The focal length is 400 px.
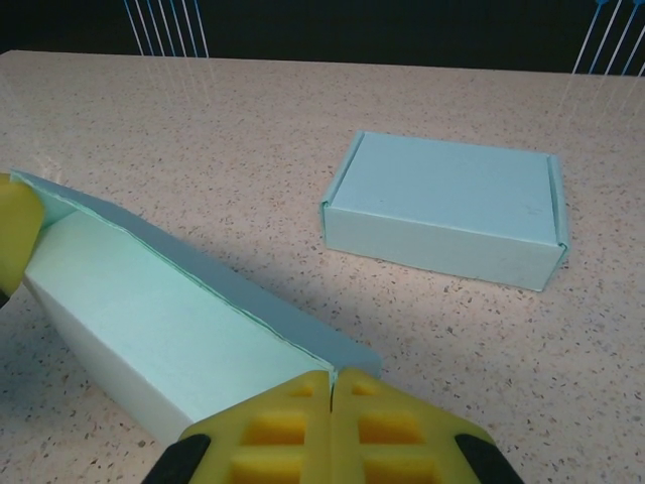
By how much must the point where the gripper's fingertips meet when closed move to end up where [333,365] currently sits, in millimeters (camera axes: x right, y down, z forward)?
(1, -6, 0)

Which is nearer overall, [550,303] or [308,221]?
[550,303]

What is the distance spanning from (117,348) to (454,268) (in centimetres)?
20.9

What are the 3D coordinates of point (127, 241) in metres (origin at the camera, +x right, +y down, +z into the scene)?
(-0.073, -0.002, 0.145)

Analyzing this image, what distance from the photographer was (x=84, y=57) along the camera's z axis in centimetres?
61.2

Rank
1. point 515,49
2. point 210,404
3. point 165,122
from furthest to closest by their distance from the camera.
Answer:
point 515,49 > point 165,122 > point 210,404

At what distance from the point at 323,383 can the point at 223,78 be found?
0.531 m

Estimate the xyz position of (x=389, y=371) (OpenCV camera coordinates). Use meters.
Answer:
(0.037, 0.071, 0.222)

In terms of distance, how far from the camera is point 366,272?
275 mm

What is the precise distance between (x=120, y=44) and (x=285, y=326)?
2.204 ft

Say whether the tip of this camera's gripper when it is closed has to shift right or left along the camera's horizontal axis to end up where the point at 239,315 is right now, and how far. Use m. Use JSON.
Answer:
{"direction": "left", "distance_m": 0.026}

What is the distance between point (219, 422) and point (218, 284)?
0.063 m

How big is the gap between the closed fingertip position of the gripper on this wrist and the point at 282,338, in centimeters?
2.1

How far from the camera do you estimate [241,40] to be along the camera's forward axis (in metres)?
0.561

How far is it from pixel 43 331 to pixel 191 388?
0.204 m

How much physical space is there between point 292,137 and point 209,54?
284mm

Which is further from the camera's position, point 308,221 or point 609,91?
point 609,91

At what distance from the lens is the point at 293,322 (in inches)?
4.54

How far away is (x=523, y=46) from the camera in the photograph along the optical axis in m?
0.485

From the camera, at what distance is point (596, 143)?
377 mm

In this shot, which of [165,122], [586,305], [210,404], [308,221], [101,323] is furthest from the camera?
[165,122]

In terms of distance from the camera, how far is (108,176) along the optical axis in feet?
1.226

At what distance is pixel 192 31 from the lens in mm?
567

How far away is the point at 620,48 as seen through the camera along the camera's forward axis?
0.465 m

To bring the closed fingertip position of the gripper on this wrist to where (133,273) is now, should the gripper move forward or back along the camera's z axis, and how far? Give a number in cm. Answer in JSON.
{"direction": "forward", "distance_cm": 4.3}

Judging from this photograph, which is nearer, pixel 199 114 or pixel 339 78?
pixel 199 114

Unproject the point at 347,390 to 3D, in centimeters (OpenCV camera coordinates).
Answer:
(0.5, 2.9, 8.0)
